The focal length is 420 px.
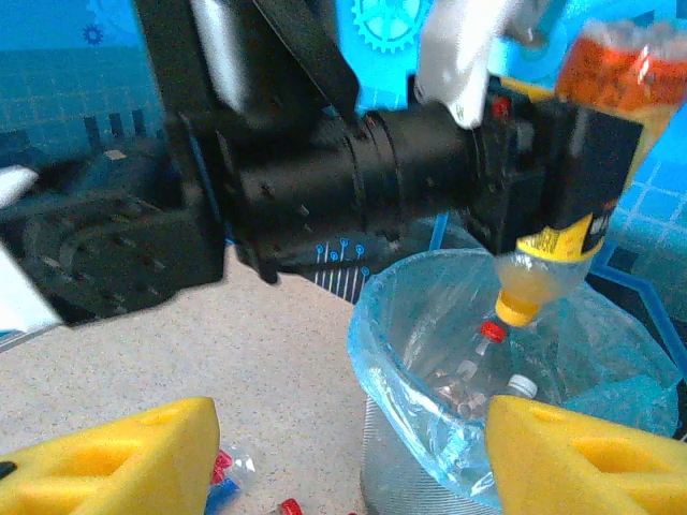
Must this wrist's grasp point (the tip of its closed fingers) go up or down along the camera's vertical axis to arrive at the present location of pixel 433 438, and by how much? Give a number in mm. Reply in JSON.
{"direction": "down", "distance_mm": 94}

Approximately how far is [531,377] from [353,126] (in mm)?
439

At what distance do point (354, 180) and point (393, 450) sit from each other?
0.31 meters

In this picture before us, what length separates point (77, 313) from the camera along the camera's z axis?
17.7cm

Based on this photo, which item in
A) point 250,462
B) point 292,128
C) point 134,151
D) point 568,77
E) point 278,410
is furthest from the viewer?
point 278,410

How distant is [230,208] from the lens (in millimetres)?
180

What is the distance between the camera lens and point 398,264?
0.44m

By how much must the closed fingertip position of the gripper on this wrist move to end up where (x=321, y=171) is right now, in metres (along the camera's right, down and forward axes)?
(-0.011, -0.072, 0.080)

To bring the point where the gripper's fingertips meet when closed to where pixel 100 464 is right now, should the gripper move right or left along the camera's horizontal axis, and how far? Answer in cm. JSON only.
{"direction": "left", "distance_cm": 4.3}

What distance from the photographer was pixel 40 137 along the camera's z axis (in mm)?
666

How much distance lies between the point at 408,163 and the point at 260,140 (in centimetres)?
6.2

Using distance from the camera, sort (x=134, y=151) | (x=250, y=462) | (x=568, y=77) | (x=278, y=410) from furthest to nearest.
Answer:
(x=278, y=410) > (x=250, y=462) > (x=568, y=77) > (x=134, y=151)

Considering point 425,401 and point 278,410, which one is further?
point 278,410

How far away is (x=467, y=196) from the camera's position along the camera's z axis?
0.20 meters

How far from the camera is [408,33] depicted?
56.7cm

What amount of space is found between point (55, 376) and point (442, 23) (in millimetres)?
707

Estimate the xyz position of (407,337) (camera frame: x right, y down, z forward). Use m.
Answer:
(0.073, 0.089, 0.493)

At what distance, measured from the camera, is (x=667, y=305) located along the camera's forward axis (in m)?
0.50

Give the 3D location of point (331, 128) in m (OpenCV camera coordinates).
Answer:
(-0.006, -0.057, 0.178)

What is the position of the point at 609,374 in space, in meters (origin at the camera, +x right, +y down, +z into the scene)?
(0.240, 0.103, 0.378)

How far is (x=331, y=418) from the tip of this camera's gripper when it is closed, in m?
0.55

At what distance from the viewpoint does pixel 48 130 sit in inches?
26.45

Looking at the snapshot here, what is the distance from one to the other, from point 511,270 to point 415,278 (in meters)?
0.18

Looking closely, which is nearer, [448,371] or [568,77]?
[568,77]

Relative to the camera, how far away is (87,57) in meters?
0.67

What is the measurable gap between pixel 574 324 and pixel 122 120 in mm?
789

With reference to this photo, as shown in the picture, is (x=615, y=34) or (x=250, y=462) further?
(x=250, y=462)
